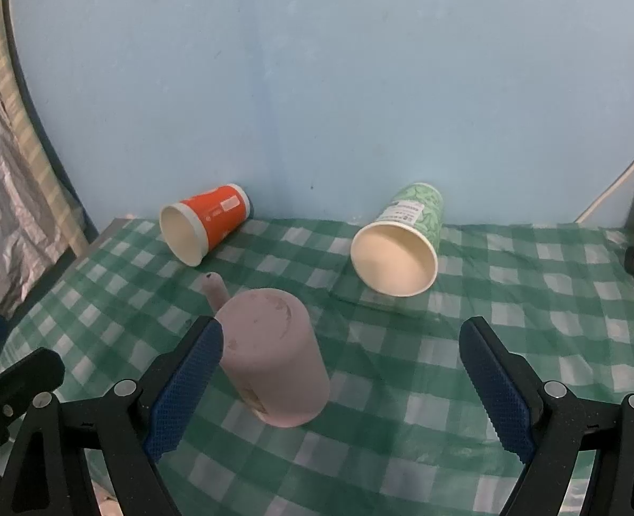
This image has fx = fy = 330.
Tell which is farther away: the spot at pixel (167, 252) or the spot at pixel (388, 23). Tell me briefly.
Farther: the spot at pixel (167, 252)
ok so the spot at pixel (528, 308) and the spot at pixel (103, 29), which one is further away from the camera in this shot
Answer in a sentence.
The spot at pixel (103, 29) is the farther one.
What depth does the camera see the spot at pixel (602, 67) at? Tell me briefly.
Depth: 21.6 cm.
Based on this photo, what's the distance between the spot at pixel (167, 252) and the spot at pixel (388, 23)? Tell me briefly.
41.5 cm
What is the distance between the spot at pixel (528, 308) and the spot at pixel (602, 67), measured point to point? Tell me briefly.
roughly 29.5 cm
depth from camera for the spot at pixel (624, 215)
Tell me briefly.
Looks like 31.5 cm.
depth of the spot at pixel (253, 271)
Answer in a sentence.
I'd estimate 39.3 cm.
How far apart are the spot at pixel (253, 271) and the spot at pixel (103, 29) in real space, point to point? Tell me briefly.
Approximately 44.3 cm.
